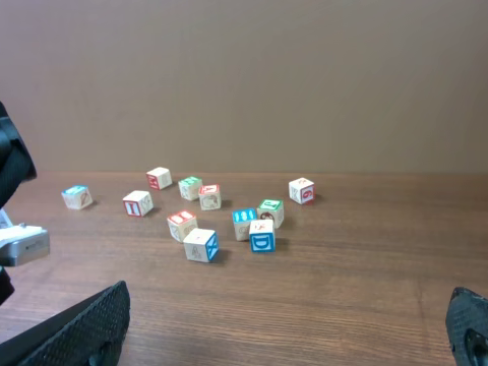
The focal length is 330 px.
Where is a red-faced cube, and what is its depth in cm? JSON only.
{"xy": [182, 222], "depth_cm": 43.7}
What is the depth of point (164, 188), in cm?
61.2
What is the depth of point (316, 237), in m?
0.438
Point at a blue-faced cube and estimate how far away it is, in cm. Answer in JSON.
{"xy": [261, 229], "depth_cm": 41.0}
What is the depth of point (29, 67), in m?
0.634
